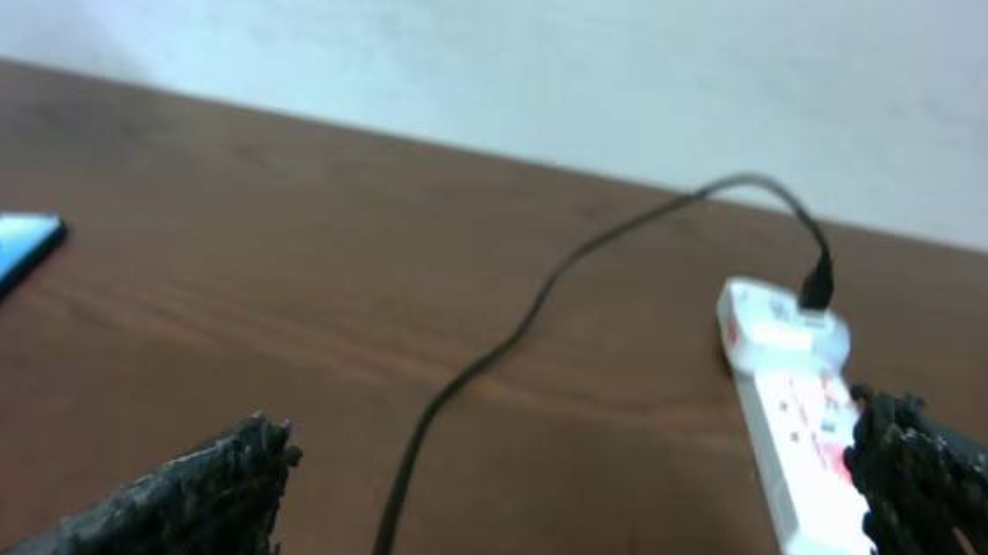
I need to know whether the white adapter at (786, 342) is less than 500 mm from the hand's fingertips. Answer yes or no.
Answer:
yes
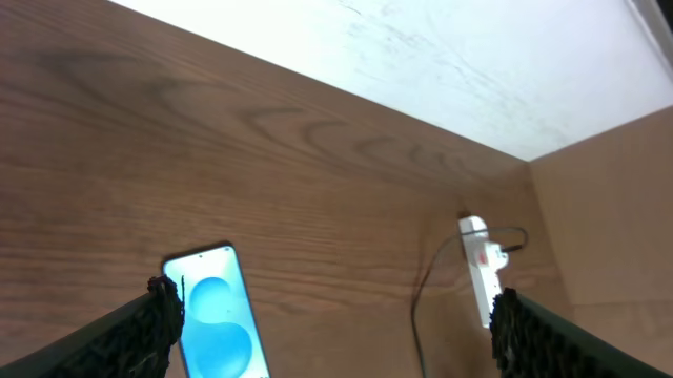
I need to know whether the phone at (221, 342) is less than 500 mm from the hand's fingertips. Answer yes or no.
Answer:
yes
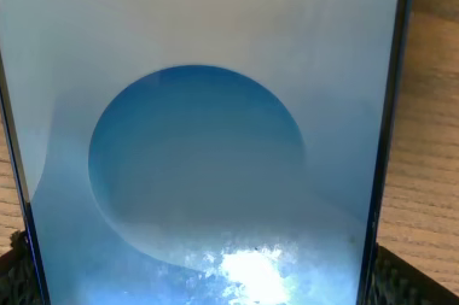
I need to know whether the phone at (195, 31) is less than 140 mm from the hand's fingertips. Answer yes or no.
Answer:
yes
